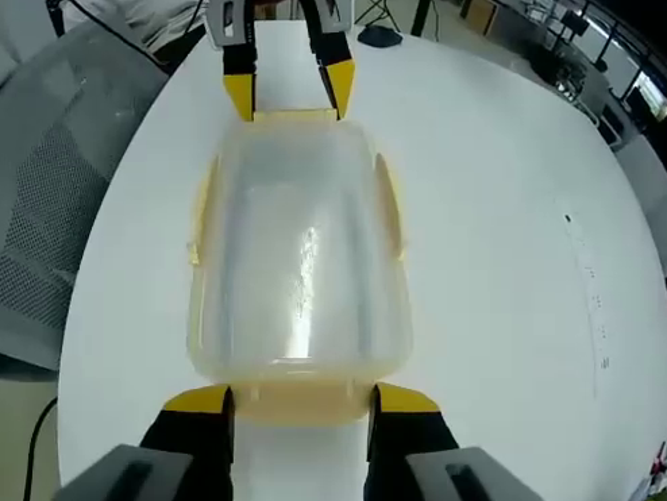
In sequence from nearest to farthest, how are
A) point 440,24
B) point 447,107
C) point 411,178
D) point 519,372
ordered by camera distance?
point 519,372
point 411,178
point 447,107
point 440,24

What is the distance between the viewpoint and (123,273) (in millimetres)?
195

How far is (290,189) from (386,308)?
12.1cm

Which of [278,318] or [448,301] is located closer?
[278,318]

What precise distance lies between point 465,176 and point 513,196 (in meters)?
0.076

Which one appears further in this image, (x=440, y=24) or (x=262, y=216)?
(x=440, y=24)

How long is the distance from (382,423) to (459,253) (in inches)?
8.17

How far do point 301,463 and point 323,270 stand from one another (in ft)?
0.467

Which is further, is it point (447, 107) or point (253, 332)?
point (447, 107)

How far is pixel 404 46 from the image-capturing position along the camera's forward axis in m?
0.461

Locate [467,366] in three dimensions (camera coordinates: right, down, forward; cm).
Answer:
(11.5, 9.6, 20.5)

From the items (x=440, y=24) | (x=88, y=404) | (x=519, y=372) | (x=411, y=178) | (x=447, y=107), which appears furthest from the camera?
(x=440, y=24)

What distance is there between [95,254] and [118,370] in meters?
0.113

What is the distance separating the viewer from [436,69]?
0.428 m

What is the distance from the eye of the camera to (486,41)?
2.562 meters

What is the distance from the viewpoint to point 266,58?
36.6 cm

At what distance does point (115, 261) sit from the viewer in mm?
197

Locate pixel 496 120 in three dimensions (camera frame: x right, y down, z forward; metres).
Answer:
(0.275, -0.209, 0.379)

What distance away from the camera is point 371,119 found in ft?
1.043

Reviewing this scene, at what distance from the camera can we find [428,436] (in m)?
0.067

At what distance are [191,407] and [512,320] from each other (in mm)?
268

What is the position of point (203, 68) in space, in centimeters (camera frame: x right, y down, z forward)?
(-19.4, -28.7, 34.2)

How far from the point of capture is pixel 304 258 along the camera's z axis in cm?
20.4
